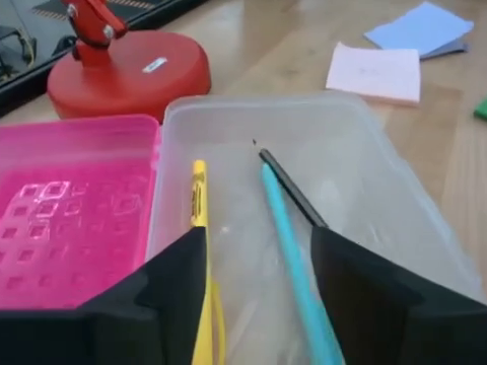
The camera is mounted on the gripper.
the teal pen at 288,238 left/right of gripper	right
the teal pen at 288,238 forward distance from tips along the gripper's pointing direction	0.057 meters
lateral gap from the jaws to the thin black pencil at 289,188	right 0.025 meters
the yellow pen at 199,198 lateral position vs fingertips	left 0.029 meters
the yellow pen at 199,198 offset from the gripper tips along pointing direction	0.082 meters
